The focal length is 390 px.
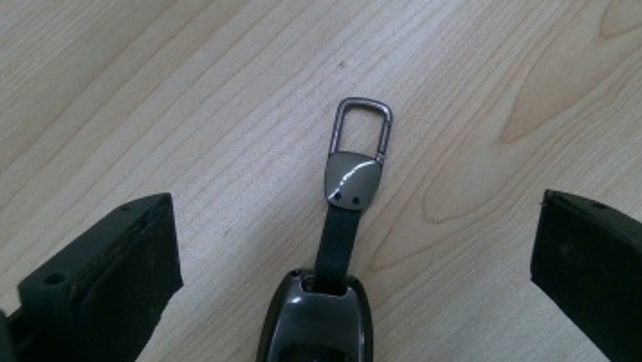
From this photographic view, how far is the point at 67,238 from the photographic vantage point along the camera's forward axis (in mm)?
155

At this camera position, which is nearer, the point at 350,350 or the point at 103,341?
the point at 103,341

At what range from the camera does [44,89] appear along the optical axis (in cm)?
15.7

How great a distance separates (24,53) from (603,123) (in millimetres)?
233

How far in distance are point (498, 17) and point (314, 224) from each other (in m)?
0.109

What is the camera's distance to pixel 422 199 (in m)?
0.152

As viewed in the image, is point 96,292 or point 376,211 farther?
point 376,211

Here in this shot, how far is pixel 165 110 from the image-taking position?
0.156 m

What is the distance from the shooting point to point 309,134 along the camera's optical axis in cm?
15.5

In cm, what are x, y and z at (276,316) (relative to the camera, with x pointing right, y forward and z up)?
(-1.6, 13.8, -4.8)

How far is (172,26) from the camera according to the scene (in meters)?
0.158

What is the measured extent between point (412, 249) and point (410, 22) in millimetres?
89

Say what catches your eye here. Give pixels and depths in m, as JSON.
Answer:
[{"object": "key fob", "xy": [318, 330], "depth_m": 0.136}]

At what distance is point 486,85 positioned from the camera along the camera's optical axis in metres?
0.154

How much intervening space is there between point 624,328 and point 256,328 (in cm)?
11.7

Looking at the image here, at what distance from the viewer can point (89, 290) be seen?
0.061m

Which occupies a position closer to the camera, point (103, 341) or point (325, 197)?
point (103, 341)

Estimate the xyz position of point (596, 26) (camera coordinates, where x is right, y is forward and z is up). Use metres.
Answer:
(0.107, 0.154, 0.061)
